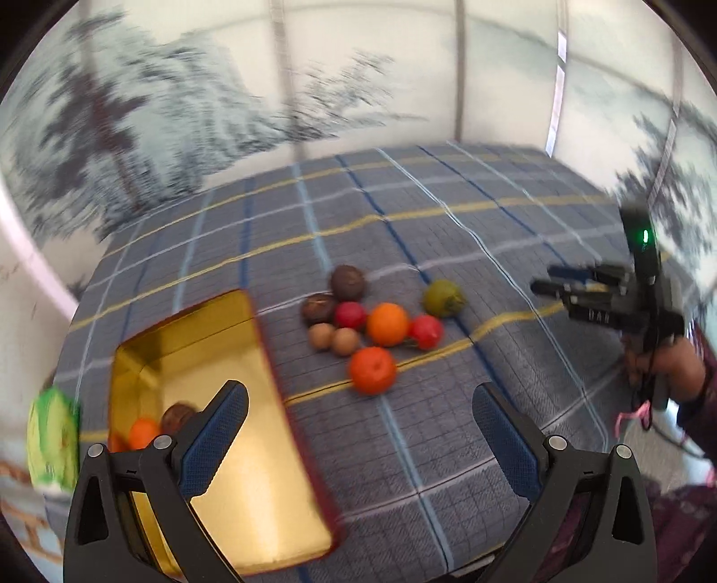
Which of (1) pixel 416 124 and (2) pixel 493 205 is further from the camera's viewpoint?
(1) pixel 416 124

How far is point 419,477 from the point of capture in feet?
0.574

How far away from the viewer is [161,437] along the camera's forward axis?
6.2cm

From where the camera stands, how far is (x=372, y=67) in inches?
20.66

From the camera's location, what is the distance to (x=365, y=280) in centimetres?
28.7

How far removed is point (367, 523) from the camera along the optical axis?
15.5 cm

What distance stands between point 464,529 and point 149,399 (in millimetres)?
321

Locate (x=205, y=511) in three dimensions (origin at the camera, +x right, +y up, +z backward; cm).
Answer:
(-12.9, -17.4, -15.5)

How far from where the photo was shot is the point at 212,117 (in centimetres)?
49.9

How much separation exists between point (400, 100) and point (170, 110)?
609 mm

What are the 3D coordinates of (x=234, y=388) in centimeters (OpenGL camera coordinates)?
(-4.8, -3.2, -9.5)

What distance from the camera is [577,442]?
0.531 ft

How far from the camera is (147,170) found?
1.658 ft

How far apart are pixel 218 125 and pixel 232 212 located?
31.7 cm

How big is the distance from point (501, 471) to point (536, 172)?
66.5cm

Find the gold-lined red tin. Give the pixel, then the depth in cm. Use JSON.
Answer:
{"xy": [251, 449], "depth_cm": 19.6}

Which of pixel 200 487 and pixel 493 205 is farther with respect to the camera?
pixel 493 205

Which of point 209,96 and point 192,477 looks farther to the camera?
point 209,96
